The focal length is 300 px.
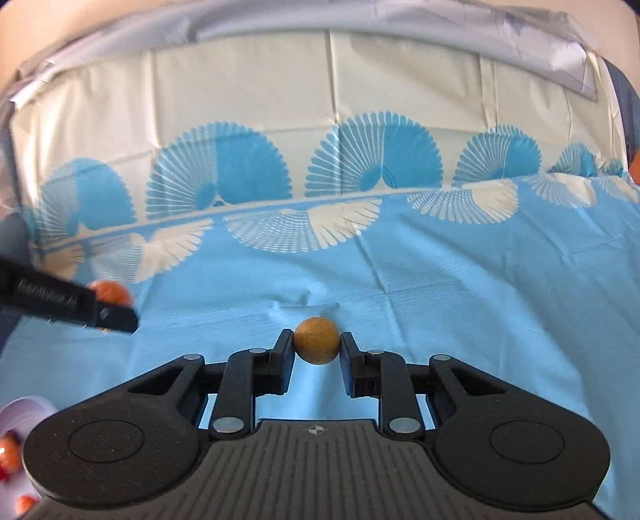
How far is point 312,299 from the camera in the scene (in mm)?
345

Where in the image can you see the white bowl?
(24, 408)

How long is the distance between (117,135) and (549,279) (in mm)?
735

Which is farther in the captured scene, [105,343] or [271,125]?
[271,125]

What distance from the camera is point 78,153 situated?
0.410m

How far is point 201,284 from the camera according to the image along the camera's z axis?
15.34 inches

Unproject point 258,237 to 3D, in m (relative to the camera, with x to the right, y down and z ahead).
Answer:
(-0.094, -0.048, 0.466)

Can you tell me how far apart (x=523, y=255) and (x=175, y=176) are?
0.582m

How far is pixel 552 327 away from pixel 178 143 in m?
0.613

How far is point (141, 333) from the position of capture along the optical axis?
32.7 centimetres

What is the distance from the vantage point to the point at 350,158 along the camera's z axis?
0.509 metres

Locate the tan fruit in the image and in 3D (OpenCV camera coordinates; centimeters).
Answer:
(317, 340), at (0.0, 3.2, 12.9)

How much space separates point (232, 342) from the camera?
1.009 feet

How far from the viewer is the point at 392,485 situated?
1.59 inches

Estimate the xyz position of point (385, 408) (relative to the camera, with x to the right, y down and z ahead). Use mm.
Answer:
(16, 33, 65)

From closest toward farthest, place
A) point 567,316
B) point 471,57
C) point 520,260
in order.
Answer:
point 567,316 < point 520,260 < point 471,57

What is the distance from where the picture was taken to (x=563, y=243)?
37.0cm

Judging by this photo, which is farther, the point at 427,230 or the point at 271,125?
the point at 271,125

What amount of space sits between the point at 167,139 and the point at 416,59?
0.477m
